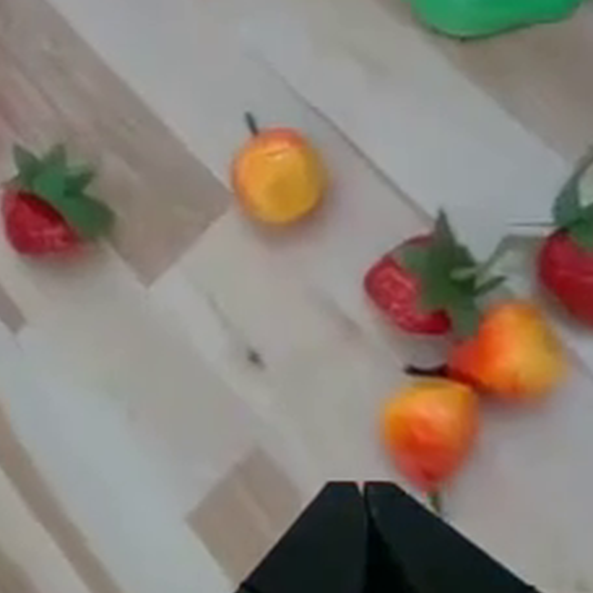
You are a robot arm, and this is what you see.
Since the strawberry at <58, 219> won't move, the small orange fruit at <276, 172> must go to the left in the image to meet it.
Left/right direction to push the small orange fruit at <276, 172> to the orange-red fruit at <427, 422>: right.
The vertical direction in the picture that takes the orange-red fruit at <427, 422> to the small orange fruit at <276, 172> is up.
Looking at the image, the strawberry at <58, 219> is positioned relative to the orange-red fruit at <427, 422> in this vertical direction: up.
